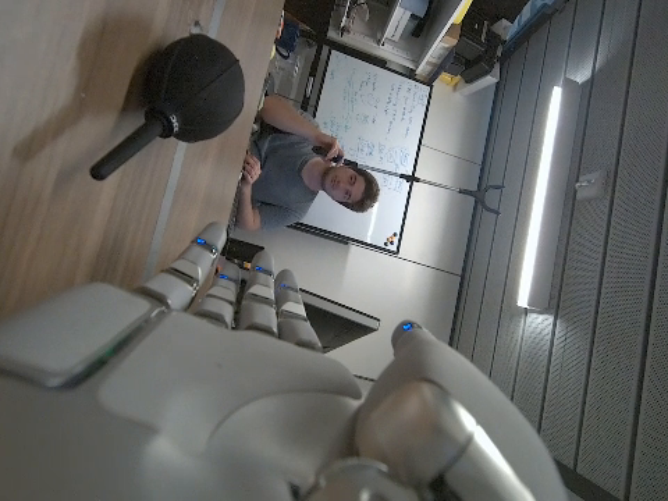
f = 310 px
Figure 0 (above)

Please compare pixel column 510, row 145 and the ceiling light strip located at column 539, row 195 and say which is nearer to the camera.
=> the ceiling light strip located at column 539, row 195
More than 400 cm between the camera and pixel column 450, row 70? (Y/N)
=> N
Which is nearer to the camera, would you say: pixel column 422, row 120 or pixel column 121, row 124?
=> pixel column 121, row 124
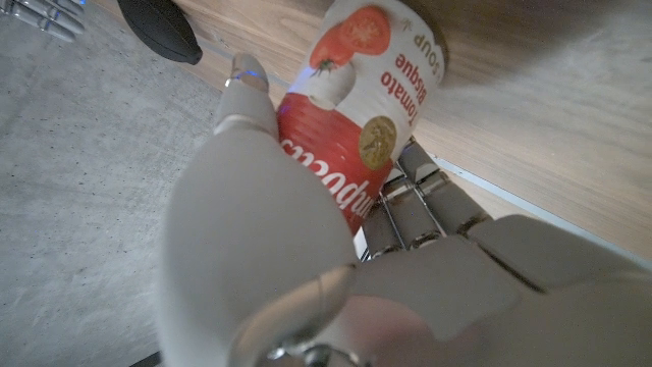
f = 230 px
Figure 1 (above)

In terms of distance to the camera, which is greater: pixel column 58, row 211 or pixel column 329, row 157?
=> pixel column 58, row 211
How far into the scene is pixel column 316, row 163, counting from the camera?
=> 8 cm
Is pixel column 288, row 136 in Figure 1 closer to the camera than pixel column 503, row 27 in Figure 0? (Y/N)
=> Y
